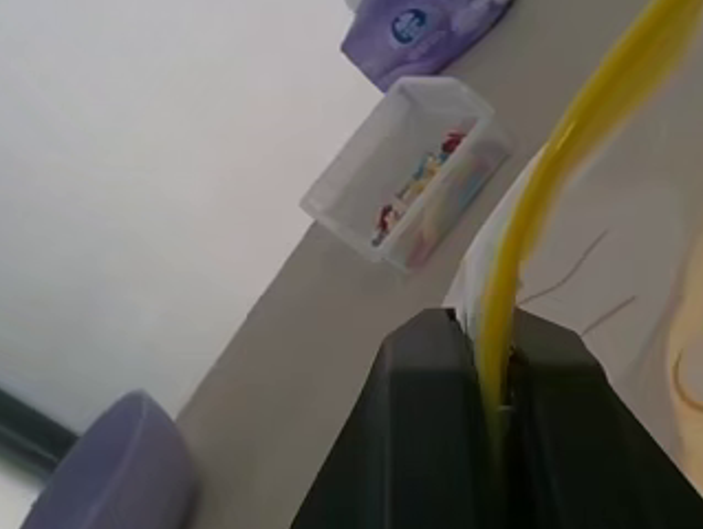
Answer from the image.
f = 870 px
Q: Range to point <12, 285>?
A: 0.824 m
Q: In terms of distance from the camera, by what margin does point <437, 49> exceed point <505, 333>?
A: 0.621 m
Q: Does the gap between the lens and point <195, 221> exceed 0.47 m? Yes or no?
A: Yes
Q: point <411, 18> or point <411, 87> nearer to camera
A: Point <411, 87>
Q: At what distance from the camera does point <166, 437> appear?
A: 0.495 m
